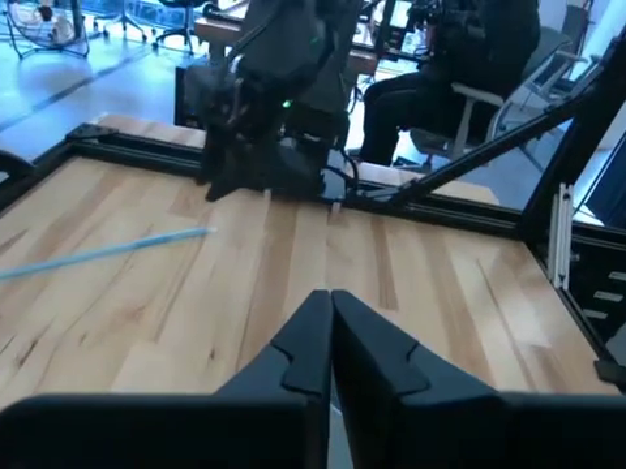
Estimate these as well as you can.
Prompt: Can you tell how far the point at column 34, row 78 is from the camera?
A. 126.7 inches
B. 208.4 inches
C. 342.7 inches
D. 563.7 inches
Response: A

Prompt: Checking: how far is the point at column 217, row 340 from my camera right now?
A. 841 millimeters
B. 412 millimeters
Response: B

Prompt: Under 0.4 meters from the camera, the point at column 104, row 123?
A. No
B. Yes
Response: A

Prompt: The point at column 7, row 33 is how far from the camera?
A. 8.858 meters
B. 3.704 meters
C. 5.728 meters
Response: B

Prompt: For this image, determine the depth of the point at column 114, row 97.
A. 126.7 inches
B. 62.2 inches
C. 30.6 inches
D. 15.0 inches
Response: A

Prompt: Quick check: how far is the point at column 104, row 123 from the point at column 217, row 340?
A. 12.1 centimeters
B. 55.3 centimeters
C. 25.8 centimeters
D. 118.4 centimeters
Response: B

